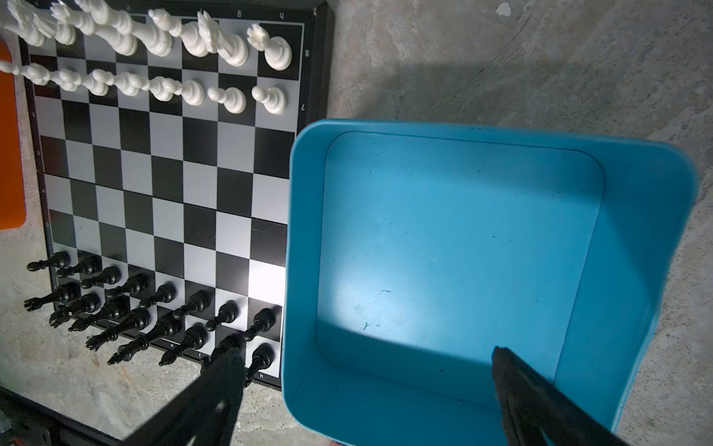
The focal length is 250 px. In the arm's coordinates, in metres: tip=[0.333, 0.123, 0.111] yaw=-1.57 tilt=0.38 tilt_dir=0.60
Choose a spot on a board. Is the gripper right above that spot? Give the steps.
Board: pixel (164, 180)
Where the gripper would land: (392, 268)
Error right in the image ≈ -0.188 m
Error up in the image ≈ 0.062 m
Image right, in the arm's axes = (cos(yaw), sin(yaw)) = (cos(-1.57), sin(-1.57)) = (0.001, -1.000)
Image up, in the arm's axes = (-sin(yaw), cos(yaw)) = (1.000, 0.001)
Move = error right × image right + error up × image up = -0.188 × (0.001, -1.000) + 0.062 × (1.000, 0.001) = (0.062, 0.188) m
New position = tip + move = (0.333, 0.123) + (0.062, 0.188) = (0.395, 0.311) m
Length of the move = √(0.062² + 0.188²) = 0.198 m
Lined up (within 0.02 m)? 0.198 ≥ 0.02, so no
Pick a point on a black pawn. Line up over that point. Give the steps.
Black pawn: pixel (110, 276)
Where the gripper would land: (392, 268)
Error right in the image ≈ -0.257 m
Error up in the image ≈ -0.020 m
Image right, in the arm's axes = (cos(yaw), sin(yaw)) = (cos(-1.57), sin(-1.57)) = (0.001, -1.000)
Image up, in the arm's axes = (-sin(yaw), cos(yaw)) = (1.000, 0.001)
Move = error right × image right + error up × image up = -0.257 × (0.001, -1.000) + (-0.020) × (1.000, 0.001) = (-0.020, 0.257) m
New position = tip + move = (0.333, 0.123) + (-0.020, 0.257) = (0.313, 0.380) m
Length of the move = √((-0.020)² + 0.257²) = 0.258 m
Already lined up (within 0.02 m)? 0.258 ≥ 0.02, so no
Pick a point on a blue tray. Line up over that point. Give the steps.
Blue tray: pixel (469, 239)
Where the gripper would land: (392, 268)
Error right in the image ≈ 0.053 m
Error up in the image ≈ 0.024 m
Image right, in the arm's axes = (cos(yaw), sin(yaw)) = (cos(-1.57), sin(-1.57)) = (0.001, -1.000)
Image up, in the arm's axes = (-sin(yaw), cos(yaw)) = (1.000, 0.001)
Move = error right × image right + error up × image up = 0.053 × (0.001, -1.000) + 0.024 × (1.000, 0.001) = (0.024, -0.053) m
New position = tip + move = (0.333, 0.123) + (0.024, -0.053) = (0.357, 0.070) m
Length of the move = √(0.024² + (-0.053)²) = 0.058 m
Already lined up (within 0.02 m)? 0.058 ≥ 0.02, so no
